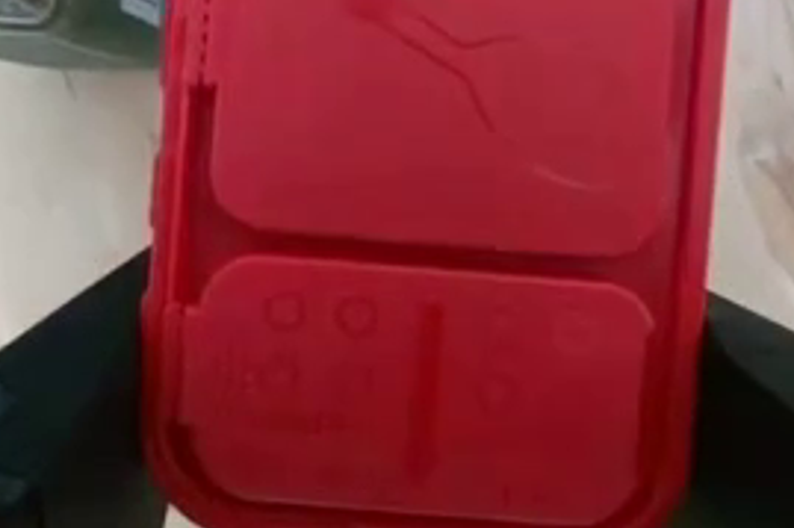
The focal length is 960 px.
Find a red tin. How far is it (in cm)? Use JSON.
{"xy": [432, 169], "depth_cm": 7.9}
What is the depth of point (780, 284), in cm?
20.8
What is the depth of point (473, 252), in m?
0.080
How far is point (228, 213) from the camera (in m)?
0.080
